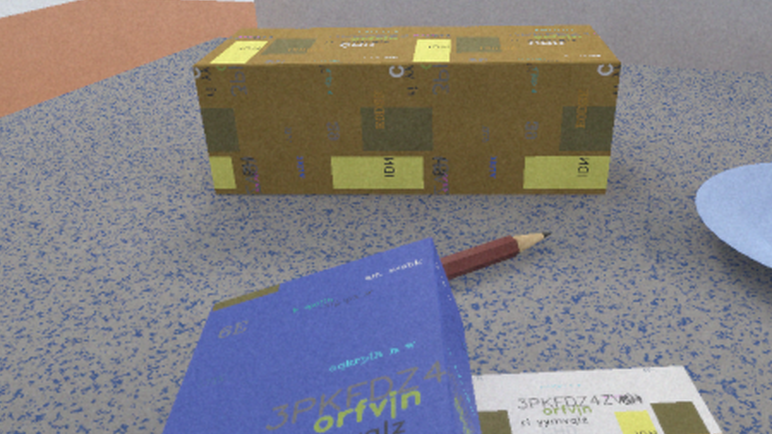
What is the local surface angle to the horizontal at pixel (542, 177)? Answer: Around 90 degrees
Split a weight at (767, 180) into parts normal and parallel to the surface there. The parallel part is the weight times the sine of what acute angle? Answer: Around 17 degrees
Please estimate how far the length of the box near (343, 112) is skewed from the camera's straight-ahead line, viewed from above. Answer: Around 84 degrees
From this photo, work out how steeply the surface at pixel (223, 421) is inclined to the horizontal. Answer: Around 17 degrees
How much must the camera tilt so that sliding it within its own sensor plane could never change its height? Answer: Around 63 degrees
